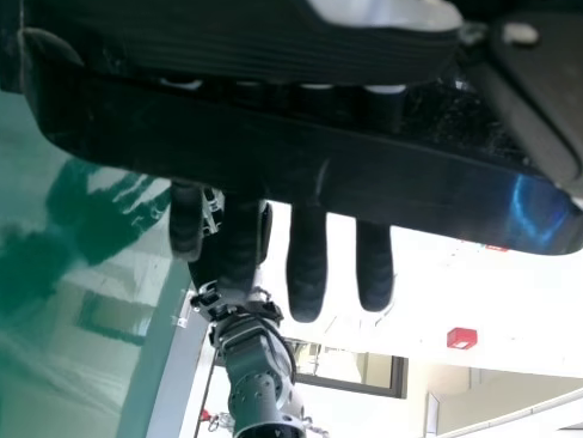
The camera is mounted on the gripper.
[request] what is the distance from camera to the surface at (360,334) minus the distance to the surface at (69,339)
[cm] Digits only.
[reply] 103.8
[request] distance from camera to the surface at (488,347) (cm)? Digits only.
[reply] 128.6
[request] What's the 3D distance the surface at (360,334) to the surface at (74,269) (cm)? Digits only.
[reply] 114.5
